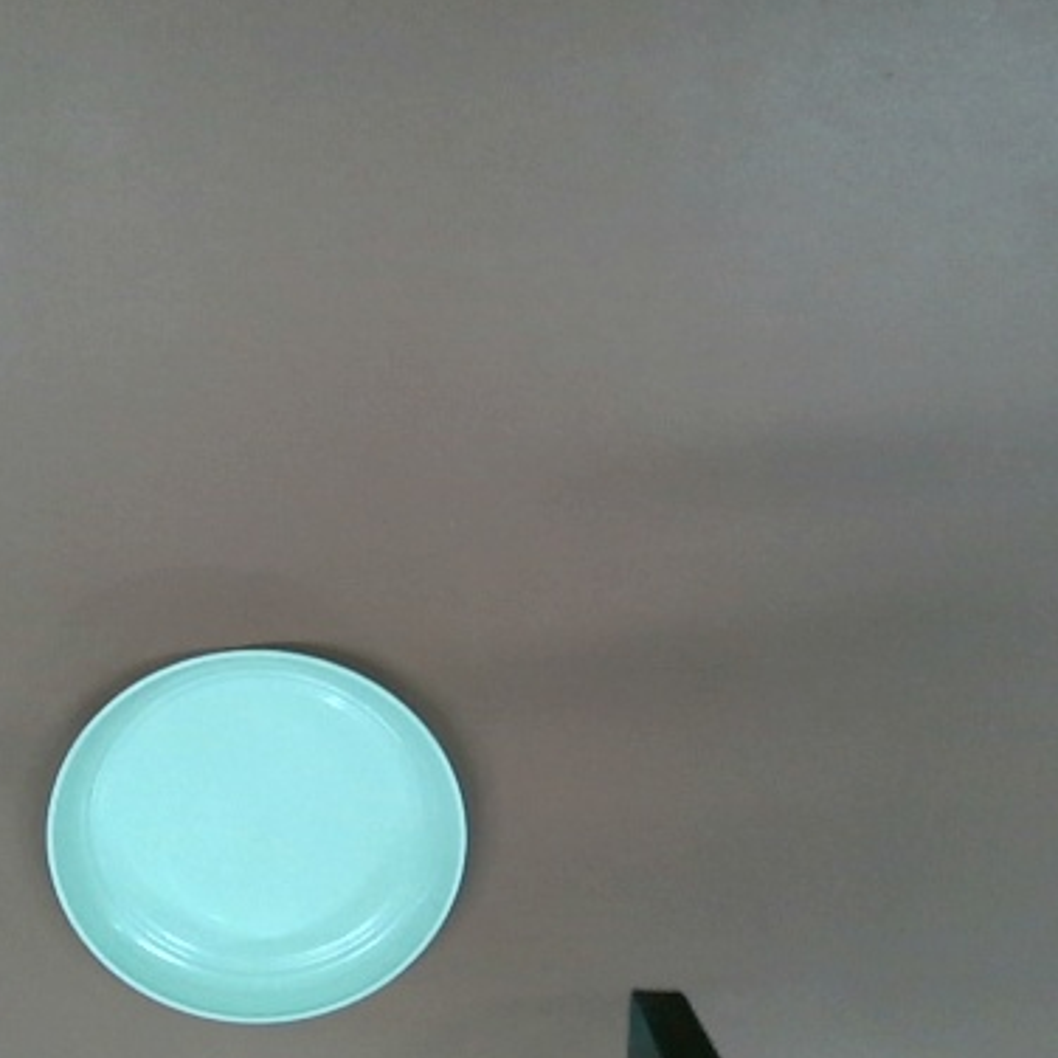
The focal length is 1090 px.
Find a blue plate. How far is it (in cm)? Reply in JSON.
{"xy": [254, 831], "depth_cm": 53.7}
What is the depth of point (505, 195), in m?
0.462
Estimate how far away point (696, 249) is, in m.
0.473
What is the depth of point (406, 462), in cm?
49.3
